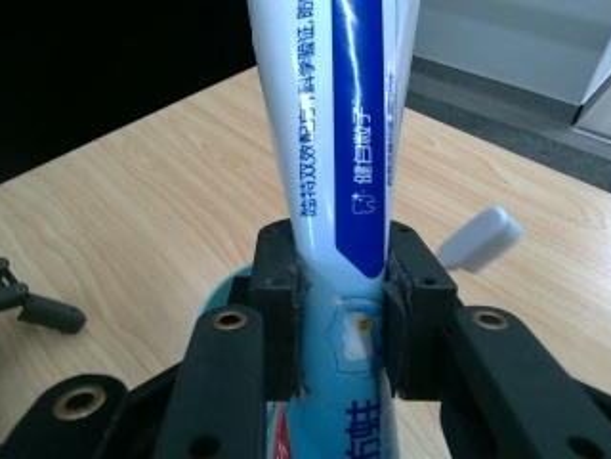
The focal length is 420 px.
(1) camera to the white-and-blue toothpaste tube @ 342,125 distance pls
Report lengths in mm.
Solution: About 76 mm
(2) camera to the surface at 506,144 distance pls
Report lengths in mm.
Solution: About 1423 mm
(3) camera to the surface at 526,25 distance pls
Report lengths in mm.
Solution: About 1350 mm
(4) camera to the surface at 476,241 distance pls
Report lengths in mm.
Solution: About 150 mm
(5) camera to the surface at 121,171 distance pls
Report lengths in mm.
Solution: About 432 mm
